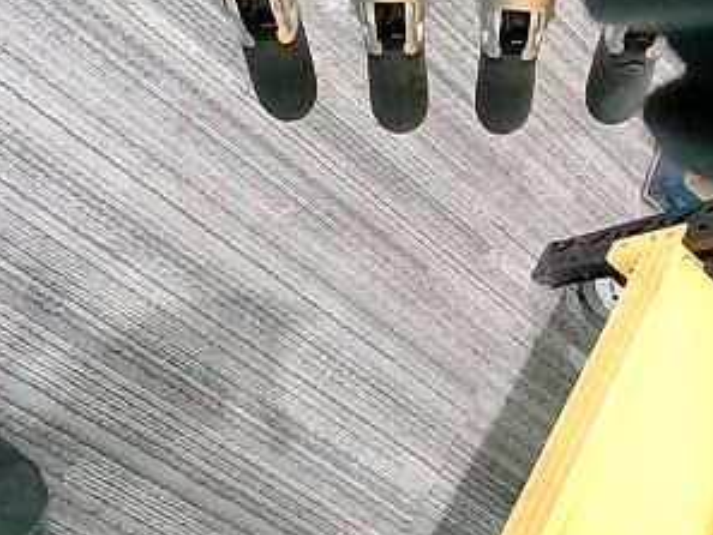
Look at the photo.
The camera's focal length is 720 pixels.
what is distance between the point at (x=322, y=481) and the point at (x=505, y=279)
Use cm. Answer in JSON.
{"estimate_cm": 26.1}

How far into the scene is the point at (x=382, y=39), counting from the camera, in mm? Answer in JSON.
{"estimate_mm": 156}

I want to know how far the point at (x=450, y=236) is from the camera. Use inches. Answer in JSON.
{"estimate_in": 27.9}

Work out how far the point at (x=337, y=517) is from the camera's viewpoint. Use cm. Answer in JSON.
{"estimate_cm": 63.5}

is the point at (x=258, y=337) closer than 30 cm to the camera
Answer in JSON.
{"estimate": false}

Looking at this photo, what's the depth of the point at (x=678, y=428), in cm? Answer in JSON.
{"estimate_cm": 54.6}

